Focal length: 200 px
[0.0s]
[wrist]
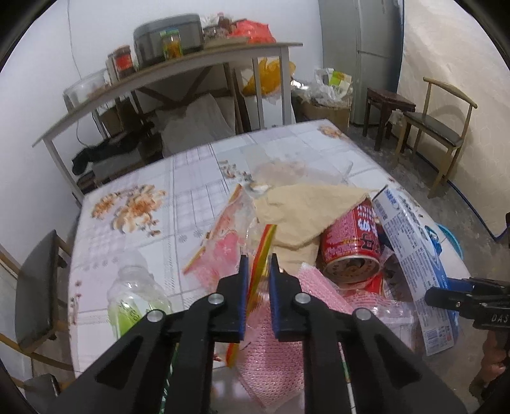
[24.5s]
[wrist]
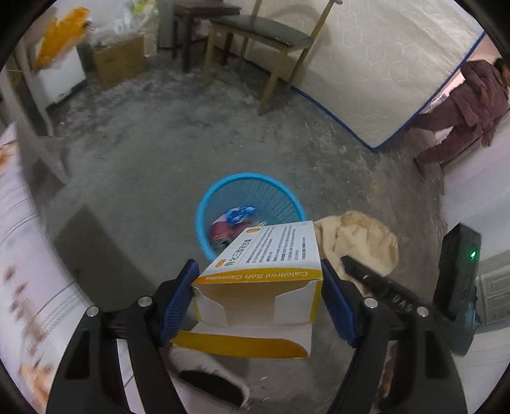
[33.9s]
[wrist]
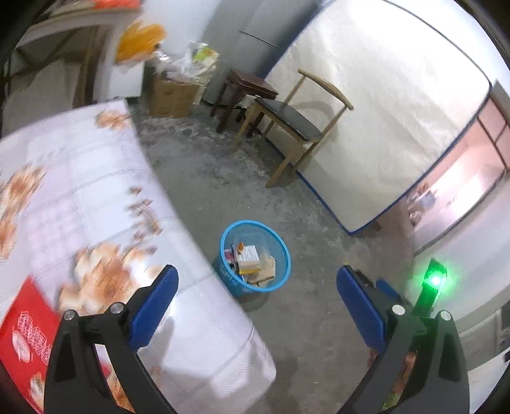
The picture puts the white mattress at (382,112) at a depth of 99 centimetres.
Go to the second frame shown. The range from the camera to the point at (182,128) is 75 centimetres.
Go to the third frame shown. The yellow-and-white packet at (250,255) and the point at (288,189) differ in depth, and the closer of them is the yellow-and-white packet at (250,255).
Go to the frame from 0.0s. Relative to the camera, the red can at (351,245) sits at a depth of 17 centimetres.
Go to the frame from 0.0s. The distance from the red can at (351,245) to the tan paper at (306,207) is 7 centimetres.
